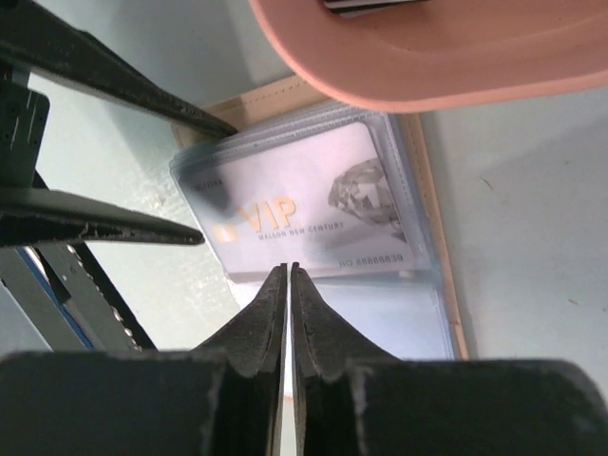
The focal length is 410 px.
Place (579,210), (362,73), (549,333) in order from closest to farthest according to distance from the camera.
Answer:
(362,73)
(579,210)
(549,333)

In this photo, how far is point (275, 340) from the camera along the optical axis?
0.084 meters

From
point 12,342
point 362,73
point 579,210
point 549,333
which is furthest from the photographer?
point 12,342

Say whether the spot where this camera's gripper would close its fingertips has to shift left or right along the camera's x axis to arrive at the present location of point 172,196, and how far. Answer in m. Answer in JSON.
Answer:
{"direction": "left", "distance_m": 0.059}

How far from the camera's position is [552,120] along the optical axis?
0.116 meters

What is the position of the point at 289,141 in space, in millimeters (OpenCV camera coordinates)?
(-5, -30, 139)

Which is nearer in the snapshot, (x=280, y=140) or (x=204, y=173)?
(x=280, y=140)

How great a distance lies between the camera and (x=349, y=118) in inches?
4.97

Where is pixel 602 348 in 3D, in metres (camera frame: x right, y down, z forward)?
(0.099, 0.040, 0.137)

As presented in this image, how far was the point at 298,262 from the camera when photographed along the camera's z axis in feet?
0.536

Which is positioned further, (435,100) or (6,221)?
(6,221)

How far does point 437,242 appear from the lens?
14.3 centimetres

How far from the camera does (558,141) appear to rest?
0.387ft

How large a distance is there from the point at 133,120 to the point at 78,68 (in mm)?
72

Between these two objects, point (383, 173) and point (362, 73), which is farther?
point (383, 173)

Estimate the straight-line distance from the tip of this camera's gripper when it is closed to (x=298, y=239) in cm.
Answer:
1.6

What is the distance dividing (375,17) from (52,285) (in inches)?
11.22

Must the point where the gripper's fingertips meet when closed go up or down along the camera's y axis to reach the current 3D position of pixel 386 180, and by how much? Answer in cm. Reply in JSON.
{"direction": "up", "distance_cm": 3.2}

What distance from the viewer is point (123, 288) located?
0.844 feet

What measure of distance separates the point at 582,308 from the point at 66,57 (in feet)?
0.585

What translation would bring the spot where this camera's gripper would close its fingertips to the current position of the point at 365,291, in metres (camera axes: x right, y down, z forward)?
(0.029, 0.007, 0.007)

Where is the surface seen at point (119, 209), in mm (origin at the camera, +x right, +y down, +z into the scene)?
(-69, -7, 151)

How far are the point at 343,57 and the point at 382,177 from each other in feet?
0.131

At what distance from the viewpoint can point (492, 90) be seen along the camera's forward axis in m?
0.081

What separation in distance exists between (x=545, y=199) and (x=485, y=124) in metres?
0.029

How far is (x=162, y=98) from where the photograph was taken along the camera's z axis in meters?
0.135
